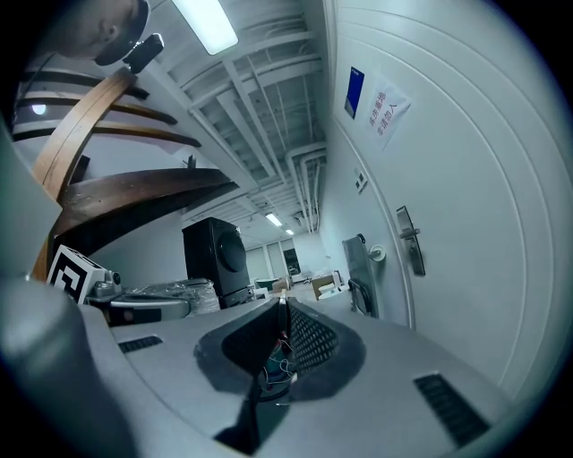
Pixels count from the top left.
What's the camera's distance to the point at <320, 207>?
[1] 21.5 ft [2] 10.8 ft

[2]

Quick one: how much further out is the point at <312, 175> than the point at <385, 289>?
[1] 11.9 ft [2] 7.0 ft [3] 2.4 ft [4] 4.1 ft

[4]

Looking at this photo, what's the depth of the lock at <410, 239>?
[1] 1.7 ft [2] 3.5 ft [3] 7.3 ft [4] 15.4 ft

[1]

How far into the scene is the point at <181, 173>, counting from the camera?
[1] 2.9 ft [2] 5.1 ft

[1]

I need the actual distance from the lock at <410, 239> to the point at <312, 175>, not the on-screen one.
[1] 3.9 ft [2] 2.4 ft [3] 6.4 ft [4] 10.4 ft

[3]

